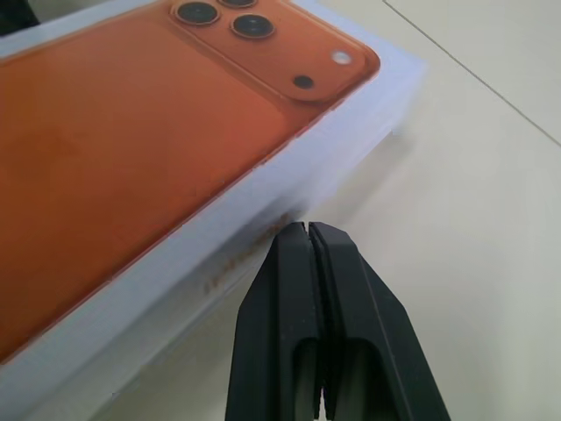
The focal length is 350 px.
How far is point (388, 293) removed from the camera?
0.067 meters

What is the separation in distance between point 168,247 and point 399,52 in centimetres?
10.6

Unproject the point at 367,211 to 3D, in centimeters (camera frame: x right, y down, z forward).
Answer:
(4.1, 0.1, 15.6)

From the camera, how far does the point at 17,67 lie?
0.102 m

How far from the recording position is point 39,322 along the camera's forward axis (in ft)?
0.219

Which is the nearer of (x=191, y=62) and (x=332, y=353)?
(x=332, y=353)

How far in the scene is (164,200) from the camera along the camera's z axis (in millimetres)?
82

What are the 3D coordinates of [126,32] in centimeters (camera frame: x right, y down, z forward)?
(-5.0, -6.0, 11.5)

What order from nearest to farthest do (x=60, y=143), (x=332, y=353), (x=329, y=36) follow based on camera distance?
(x=332, y=353) < (x=60, y=143) < (x=329, y=36)

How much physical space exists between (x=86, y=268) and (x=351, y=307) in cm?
5.5

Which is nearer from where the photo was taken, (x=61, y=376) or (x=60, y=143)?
(x=61, y=376)

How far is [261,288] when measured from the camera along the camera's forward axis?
0.068m

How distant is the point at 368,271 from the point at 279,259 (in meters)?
0.018

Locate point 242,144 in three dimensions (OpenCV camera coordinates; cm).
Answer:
(-0.9, -1.8, 9.3)

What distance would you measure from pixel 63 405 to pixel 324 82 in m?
0.107

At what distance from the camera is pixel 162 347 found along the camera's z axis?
87mm

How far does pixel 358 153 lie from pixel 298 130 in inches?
1.14

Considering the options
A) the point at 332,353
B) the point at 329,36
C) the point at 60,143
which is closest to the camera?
the point at 332,353

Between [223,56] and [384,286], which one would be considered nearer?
[384,286]

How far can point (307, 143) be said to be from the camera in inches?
3.78

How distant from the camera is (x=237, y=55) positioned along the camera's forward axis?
11.4 centimetres

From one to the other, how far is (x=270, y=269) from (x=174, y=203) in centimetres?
2.8

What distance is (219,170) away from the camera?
0.088 meters
